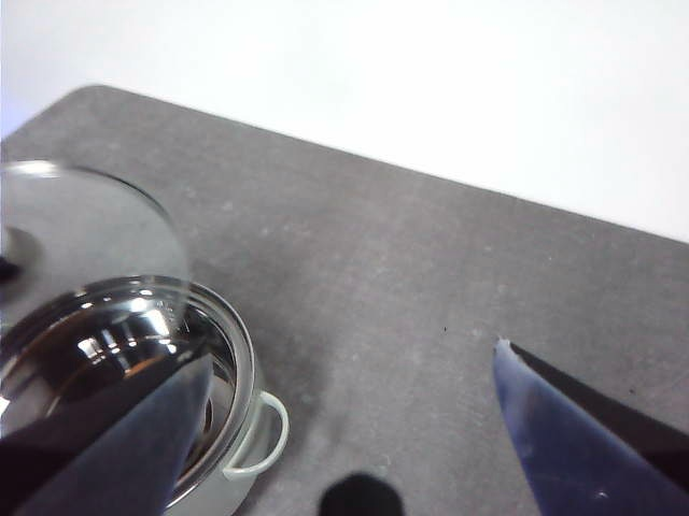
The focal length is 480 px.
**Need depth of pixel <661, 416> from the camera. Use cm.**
55.0 cm

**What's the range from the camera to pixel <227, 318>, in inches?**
18.2 in

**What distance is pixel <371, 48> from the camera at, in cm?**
70.2 cm

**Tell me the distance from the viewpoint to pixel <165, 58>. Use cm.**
85.5 cm

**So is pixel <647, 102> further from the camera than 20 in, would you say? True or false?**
true

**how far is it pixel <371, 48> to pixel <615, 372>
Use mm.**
538 mm

